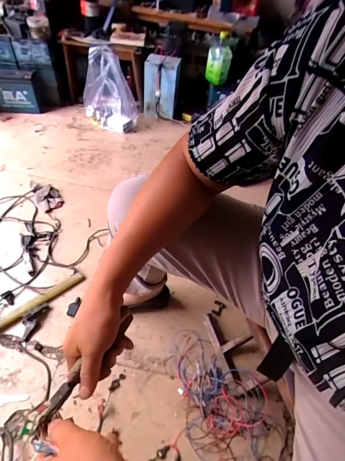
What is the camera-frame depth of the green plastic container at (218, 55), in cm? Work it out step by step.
Edge pixels: (225, 31), (214, 85)
Actual size across the line of sight ≈ 26.3 cm
Apparent size = √((225 − 214)² + (85 − 31)²) = 55 px
Focal length ≈ 290 px
Depth = focal length × actual size ÷ apparent size = 290 × 26.3 ÷ 55 = 138.7 cm
